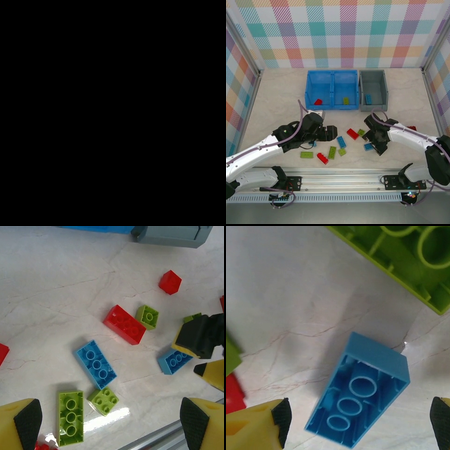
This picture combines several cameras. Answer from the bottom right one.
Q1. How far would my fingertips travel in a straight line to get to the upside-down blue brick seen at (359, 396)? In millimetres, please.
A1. approx 6 millimetres

